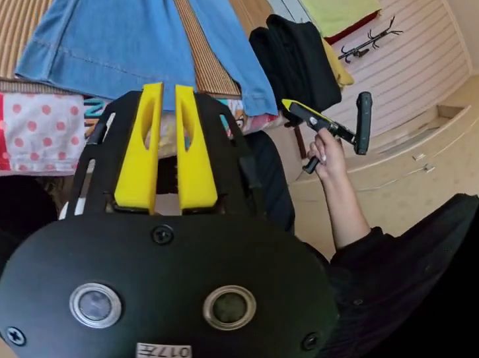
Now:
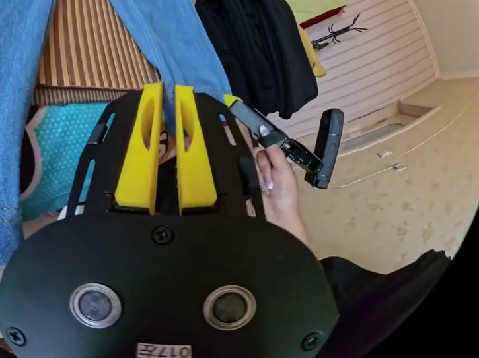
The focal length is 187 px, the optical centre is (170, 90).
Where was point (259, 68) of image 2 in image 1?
[293, 82]
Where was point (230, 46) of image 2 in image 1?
[273, 68]
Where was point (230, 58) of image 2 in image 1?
[273, 76]
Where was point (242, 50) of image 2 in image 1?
[281, 71]
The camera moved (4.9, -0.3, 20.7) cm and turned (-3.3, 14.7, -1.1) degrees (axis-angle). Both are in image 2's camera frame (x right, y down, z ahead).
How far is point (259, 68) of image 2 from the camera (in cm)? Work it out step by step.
In image 1: (293, 82)
Lens distortion: too large to triangulate
Depth ≈ 35.8 cm
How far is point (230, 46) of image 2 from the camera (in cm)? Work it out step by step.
In image 1: (273, 68)
Lens distortion: too large to triangulate
Depth ≈ 37.4 cm
